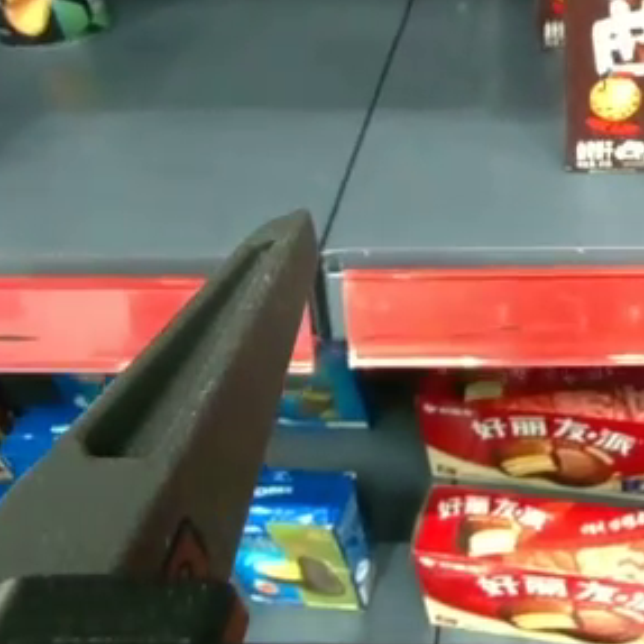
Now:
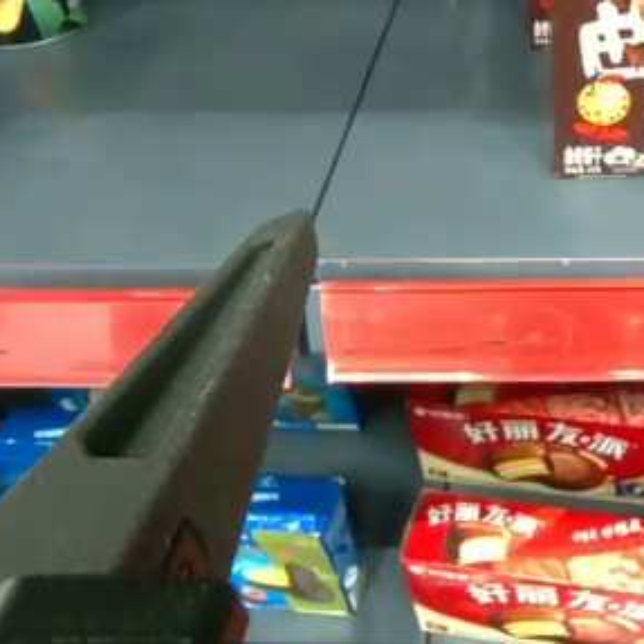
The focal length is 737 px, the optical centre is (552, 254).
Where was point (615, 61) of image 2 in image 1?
[627, 58]
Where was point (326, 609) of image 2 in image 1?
[337, 602]
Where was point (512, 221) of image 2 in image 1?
[527, 212]
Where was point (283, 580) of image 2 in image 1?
[295, 573]
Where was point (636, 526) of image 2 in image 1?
[643, 518]
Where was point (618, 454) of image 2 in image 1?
[624, 450]
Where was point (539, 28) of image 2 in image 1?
[550, 30]
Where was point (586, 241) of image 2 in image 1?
[599, 231]
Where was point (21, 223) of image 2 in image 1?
[53, 215]
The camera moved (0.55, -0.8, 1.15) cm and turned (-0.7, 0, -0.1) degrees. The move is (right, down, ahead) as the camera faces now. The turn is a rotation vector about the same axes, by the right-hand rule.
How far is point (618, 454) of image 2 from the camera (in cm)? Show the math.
In image 1: (624, 450)
Lens distortion: small
Corrected for the turn = (624, 450) rotated by (0.7, 0, 0.1) degrees = (623, 441)
Disparity in y = 441 - 454 = -13 px
Pixels from centre = 441 - 254 = 187 px
Depth = (focal length * move down - pixels from centre * move ahead) / disparity = (737 * (-0.8) - 187 * 1.15) / (-13) = (-589.6 - 215.05) / (-13) = -804.65 / (-13) = 61.9 cm
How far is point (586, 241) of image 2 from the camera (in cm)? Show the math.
In image 1: (599, 231)
Lens distortion: small
Corrected for the turn = (599, 231) rotated by (0.7, 0, 0.1) degrees = (599, 222)
Disparity in y = 222 - 241 = -19 px
Pixels from centre = 222 - 254 = -32 px
Depth = (focal length * move down - pixels from centre * move ahead) / disparity = (737 * (-0.8) - (-32) * 1.15) / (-19) = (-589.6 - (-36.8)) / (-19) = -552.8 / (-19) = 29.1 cm
